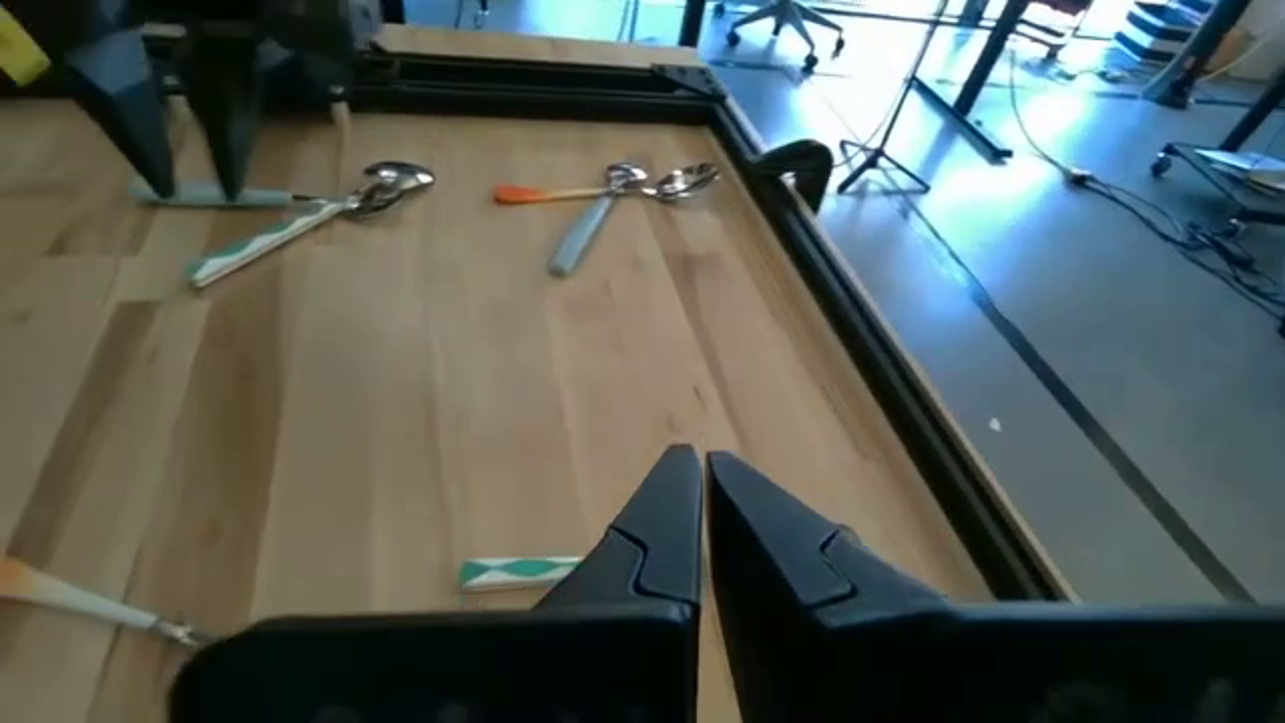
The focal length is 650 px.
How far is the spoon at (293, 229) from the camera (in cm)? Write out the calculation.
Actual span ≈ 16.7 cm
Edge pixels: (192, 280), (420, 166)
Apparent span = √((420 − 192)² + (280 − 166)²) = 255 px
Distance from the camera = focal length × actual span ÷ apparent span = 650 × 16.7 ÷ 255 = 42.6 cm
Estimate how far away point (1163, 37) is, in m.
3.660
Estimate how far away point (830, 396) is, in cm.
38.4
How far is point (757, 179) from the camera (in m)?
0.525
